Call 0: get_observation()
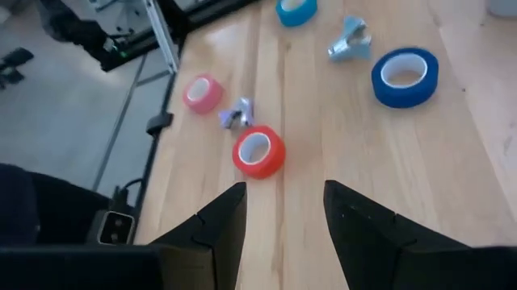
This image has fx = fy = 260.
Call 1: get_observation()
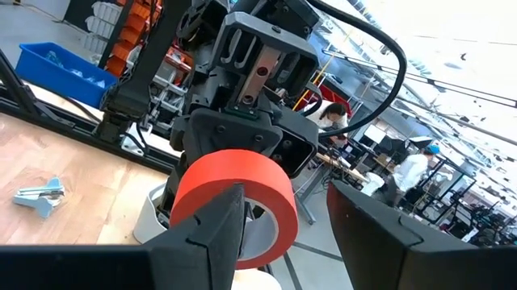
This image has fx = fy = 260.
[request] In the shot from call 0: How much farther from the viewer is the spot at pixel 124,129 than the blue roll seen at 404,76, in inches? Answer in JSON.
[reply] {"estimate_in": 73.2}
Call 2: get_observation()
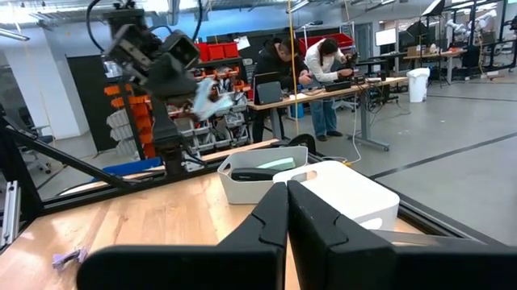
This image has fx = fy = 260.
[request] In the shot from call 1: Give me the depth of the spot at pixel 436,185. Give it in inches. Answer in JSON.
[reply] {"estimate_in": 211.4}
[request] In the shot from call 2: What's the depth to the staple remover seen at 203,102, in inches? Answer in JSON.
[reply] {"estimate_in": 18.0}
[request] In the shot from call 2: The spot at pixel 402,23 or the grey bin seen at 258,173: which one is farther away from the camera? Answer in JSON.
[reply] {"estimate": "spot at pixel 402,23"}
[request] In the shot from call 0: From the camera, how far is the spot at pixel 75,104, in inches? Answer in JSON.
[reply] {"estimate_in": 111.6}
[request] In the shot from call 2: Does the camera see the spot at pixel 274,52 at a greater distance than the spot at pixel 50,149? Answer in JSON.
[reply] {"estimate": true}
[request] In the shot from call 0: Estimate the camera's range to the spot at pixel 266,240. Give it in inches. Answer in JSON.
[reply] {"estimate_in": 10.9}
